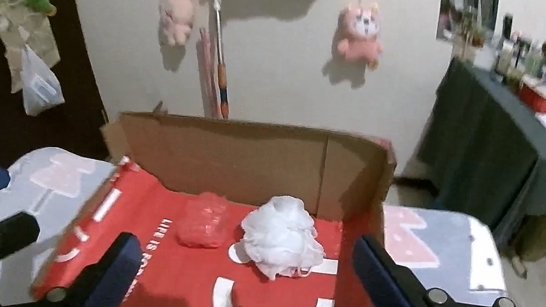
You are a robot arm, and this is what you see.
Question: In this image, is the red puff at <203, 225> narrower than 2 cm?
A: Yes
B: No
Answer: B

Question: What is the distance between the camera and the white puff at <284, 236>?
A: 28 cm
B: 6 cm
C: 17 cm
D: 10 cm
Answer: A

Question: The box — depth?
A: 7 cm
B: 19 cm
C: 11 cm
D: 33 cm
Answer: D

